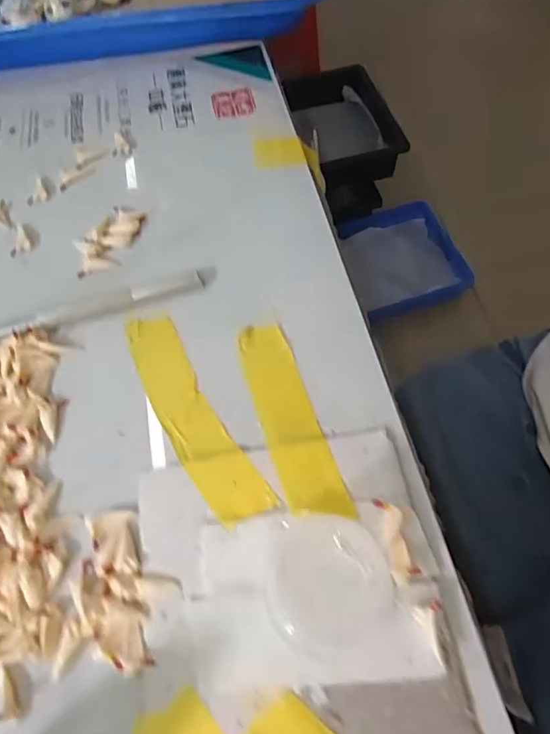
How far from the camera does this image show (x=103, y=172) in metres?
0.258

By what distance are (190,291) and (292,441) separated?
0.078 m

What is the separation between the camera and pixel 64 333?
21.8 centimetres

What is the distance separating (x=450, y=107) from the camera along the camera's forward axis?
1377 mm

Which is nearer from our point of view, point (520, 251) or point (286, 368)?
point (286, 368)

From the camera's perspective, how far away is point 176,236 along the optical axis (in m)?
0.240

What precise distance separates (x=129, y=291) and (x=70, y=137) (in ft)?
0.383

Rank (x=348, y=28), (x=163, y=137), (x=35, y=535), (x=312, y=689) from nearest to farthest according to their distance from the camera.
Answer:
(x=312, y=689), (x=35, y=535), (x=163, y=137), (x=348, y=28)

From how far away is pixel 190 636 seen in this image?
0.539 ft

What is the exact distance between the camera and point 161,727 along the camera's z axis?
15.5 cm

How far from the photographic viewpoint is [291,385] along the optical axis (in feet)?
0.667

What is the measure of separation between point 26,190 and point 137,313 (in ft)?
0.339

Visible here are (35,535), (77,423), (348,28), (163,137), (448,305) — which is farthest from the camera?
(348,28)

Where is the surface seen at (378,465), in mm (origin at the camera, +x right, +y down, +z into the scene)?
(35, 33, 186)

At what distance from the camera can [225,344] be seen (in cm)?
21.0

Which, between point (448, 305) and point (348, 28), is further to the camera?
point (348, 28)

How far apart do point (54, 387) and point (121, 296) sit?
46 millimetres

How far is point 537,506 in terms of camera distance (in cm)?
33.7

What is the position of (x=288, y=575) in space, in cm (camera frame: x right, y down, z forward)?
(0.4, 6.3, 16.7)

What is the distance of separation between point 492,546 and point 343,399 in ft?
0.677

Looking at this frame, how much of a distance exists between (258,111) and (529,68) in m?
1.379

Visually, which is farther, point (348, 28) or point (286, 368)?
point (348, 28)

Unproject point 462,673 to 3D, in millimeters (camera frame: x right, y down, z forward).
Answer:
(53, 86, 160)
